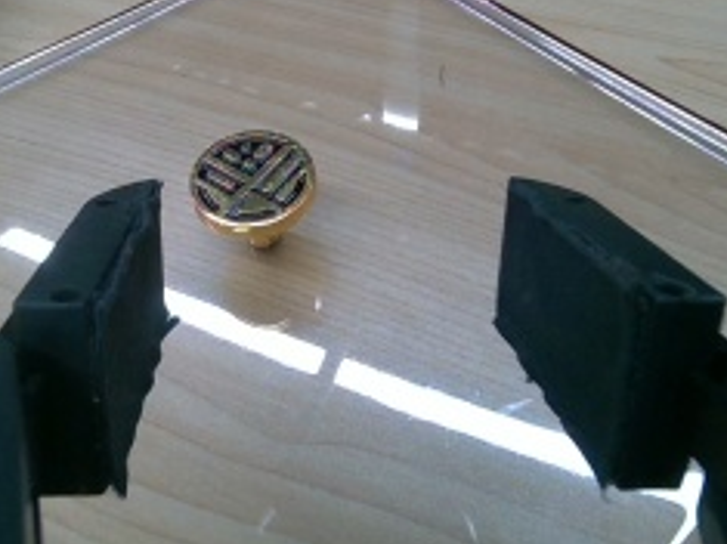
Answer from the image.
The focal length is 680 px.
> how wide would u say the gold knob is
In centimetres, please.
3.1
